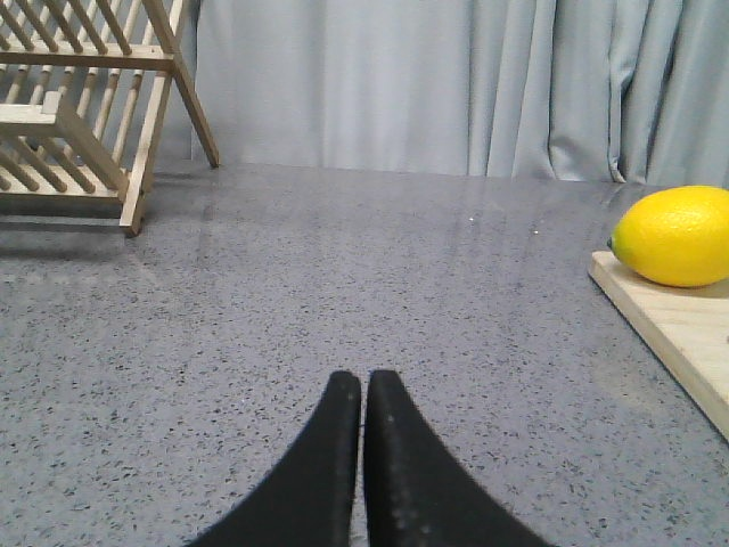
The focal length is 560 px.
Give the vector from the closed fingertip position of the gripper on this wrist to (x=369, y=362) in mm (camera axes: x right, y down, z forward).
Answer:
(3, 29, 194)

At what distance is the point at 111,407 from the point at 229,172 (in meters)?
0.480

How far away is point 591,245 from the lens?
51.1cm

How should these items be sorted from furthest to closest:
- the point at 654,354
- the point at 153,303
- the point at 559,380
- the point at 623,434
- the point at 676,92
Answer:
1. the point at 676,92
2. the point at 153,303
3. the point at 654,354
4. the point at 559,380
5. the point at 623,434

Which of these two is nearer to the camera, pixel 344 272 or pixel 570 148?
pixel 344 272

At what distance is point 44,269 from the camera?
0.411 m

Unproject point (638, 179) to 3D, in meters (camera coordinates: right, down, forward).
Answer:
(0.361, -0.094, 0.748)

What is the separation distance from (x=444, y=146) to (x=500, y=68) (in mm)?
117

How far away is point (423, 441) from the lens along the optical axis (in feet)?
0.281

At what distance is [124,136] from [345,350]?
35.4 centimetres

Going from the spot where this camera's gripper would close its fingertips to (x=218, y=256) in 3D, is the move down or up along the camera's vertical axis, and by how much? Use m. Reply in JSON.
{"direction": "up", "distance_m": 0.028}

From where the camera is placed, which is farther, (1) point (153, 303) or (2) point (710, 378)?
(1) point (153, 303)

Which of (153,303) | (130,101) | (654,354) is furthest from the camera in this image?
(130,101)

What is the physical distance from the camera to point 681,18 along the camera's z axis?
0.679m

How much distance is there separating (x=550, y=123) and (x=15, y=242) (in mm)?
617

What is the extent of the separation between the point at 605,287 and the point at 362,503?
34.2 cm

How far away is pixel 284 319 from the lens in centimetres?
35.3

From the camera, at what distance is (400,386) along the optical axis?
0.106 m

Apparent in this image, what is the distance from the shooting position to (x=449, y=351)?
0.325 m

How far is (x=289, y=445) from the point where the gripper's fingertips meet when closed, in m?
0.144

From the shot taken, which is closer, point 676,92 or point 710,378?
point 710,378

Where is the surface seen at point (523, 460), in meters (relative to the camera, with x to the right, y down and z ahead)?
(0.068, 0.091, 0.244)

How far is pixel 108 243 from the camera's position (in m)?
0.465

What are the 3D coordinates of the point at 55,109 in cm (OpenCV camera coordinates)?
(-20.0, -9.1, 36.5)

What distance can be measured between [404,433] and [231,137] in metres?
0.716

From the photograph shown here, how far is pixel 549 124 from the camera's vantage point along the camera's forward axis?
74.0cm

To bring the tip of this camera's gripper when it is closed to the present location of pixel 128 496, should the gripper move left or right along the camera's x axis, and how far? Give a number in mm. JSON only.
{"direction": "left", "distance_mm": 91}
